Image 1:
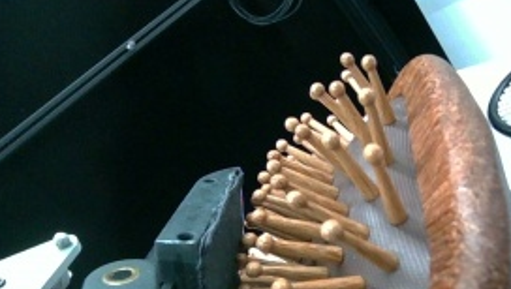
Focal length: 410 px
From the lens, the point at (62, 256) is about 16 cm away.
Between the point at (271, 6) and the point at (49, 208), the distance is 98 cm.
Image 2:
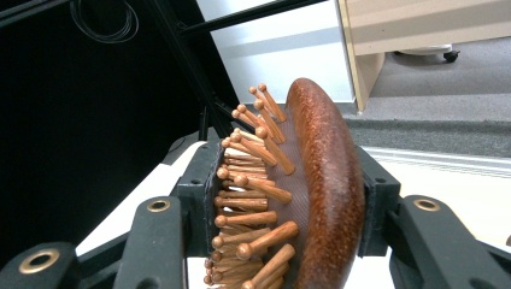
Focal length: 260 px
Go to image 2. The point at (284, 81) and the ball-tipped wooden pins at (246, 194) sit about 149 cm from each other.
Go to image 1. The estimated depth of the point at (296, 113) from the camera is 152 cm.
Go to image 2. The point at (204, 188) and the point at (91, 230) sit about 144 cm from each other.
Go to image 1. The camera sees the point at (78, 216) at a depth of 123 cm.
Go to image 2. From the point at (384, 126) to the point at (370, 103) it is 22 cm.
